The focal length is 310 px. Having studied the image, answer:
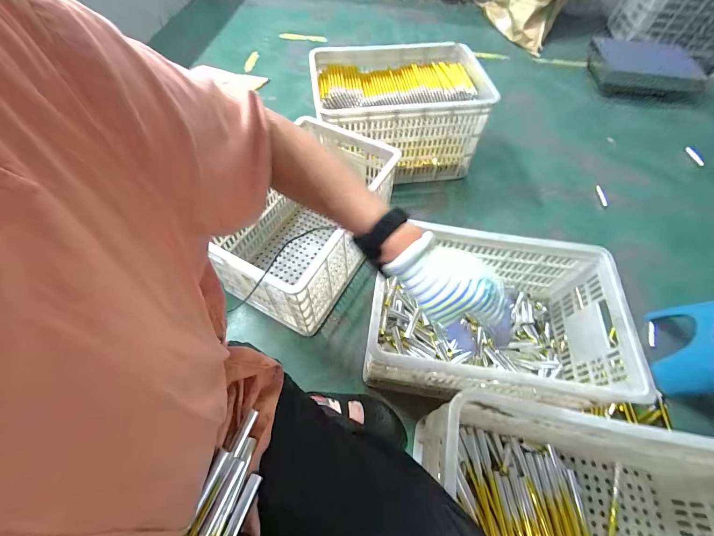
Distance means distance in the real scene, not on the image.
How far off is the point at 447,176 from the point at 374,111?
0.390 metres

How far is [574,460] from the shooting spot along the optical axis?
2.174ft

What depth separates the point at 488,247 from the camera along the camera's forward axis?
66.4 centimetres

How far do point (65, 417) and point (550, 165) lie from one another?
1.341m

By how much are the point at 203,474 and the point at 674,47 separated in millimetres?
2527

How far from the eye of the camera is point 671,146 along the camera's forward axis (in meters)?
1.255

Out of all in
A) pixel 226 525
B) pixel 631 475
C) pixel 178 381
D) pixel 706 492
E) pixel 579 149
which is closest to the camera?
pixel 178 381

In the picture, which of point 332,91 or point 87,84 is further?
point 332,91

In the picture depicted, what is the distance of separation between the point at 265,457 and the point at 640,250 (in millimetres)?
1242

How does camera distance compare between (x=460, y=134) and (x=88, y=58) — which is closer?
(x=88, y=58)

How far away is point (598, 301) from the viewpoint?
639 millimetres

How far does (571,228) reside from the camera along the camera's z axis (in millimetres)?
1028

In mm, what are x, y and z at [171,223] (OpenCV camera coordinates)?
(-135, -32, 225)

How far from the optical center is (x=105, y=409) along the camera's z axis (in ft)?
0.532

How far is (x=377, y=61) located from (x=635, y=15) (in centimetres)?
154.6

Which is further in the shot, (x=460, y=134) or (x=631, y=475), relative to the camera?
(x=460, y=134)

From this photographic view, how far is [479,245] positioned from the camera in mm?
661

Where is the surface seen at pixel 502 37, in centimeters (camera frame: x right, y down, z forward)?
(82.5, -130.9, 175.9)

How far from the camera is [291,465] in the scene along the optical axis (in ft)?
1.255

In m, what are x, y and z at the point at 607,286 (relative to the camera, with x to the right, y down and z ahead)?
(0.503, 0.038, 0.620)

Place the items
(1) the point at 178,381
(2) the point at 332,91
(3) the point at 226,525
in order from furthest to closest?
(2) the point at 332,91
(3) the point at 226,525
(1) the point at 178,381

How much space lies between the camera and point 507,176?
1063mm

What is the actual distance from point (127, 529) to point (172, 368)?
98 mm
